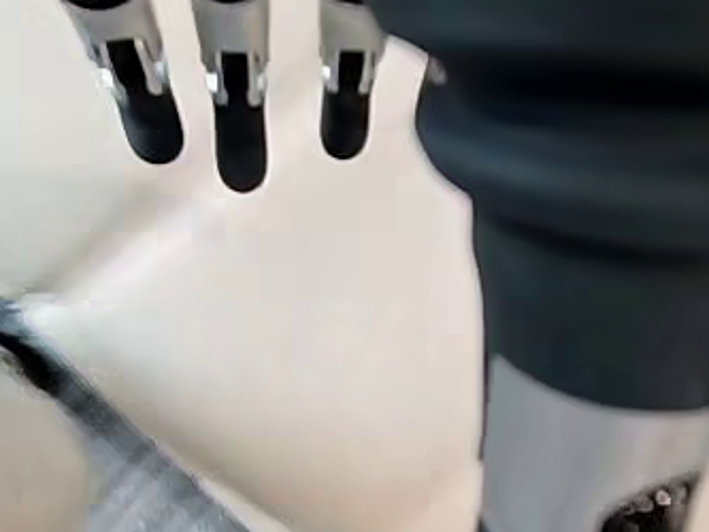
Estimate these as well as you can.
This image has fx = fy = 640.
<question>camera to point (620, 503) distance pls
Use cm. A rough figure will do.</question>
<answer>7 cm.</answer>
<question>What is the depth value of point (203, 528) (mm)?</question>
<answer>620 mm.</answer>
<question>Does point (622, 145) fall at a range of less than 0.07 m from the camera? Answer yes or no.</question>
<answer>Yes.</answer>
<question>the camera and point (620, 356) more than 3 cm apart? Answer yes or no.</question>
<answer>Yes.</answer>
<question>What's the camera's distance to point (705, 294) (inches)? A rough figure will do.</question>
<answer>2 in.</answer>
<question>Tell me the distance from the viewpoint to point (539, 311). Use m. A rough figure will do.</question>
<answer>0.06 m.</answer>
